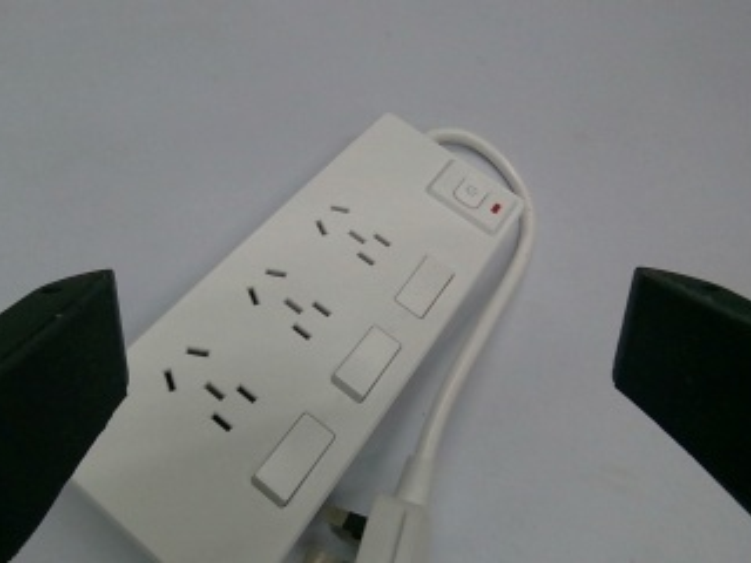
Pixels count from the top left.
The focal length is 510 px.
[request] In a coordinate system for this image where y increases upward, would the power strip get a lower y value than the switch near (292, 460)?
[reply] no
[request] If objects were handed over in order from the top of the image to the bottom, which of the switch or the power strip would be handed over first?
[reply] the power strip
